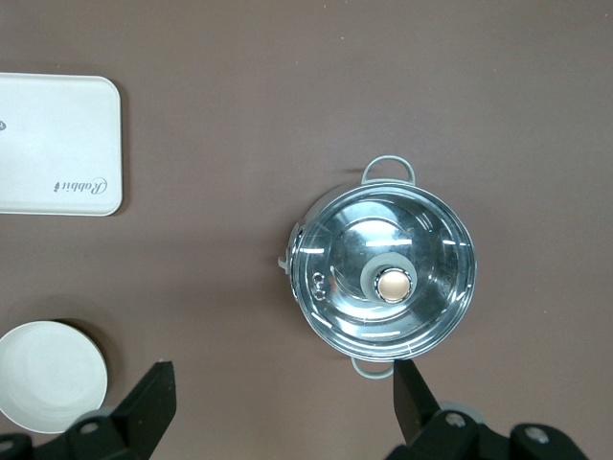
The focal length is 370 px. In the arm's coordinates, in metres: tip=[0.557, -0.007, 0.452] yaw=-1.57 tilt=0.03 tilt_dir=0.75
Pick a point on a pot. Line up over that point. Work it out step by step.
Pot: at (379, 264)
Going straight down, the gripper lands at: (303, 250)
Offset right in the picture ≈ 0.096 m
Offset up in the picture ≈ -0.010 m
Picture right, in the arm's axes = (cos(yaw), sin(yaw)) = (cos(-1.57), sin(-1.57)) = (0.001, -1.000)
Picture up, in the arm's axes = (-sin(yaw), cos(yaw)) = (1.000, 0.001)
Move = offset right × picture right + offset up × picture up = 0.096 × (0.001, -1.000) + (-0.010) × (1.000, 0.001) = (-0.010, -0.096) m
Goal = tip + move = (0.557, -0.007) + (-0.010, -0.096) = (0.547, -0.103) m
Distance to move = √((-0.010)² + (-0.096)²) = 0.097 m
Lined up before moving (within 0.02 m)? 0.097 ≥ 0.02, so no
